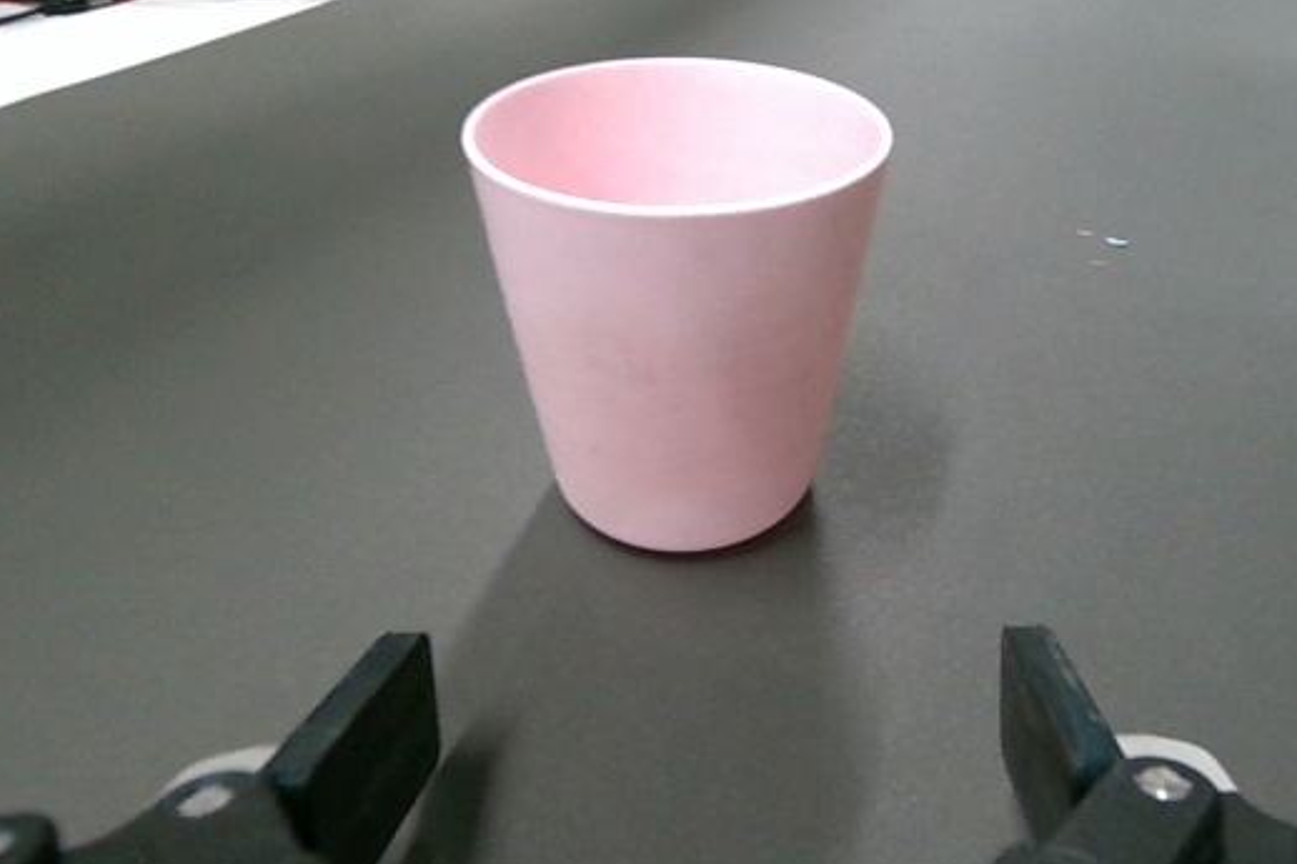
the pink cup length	10.1 cm.
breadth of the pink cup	6.1 cm.
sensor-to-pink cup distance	15.7 cm.
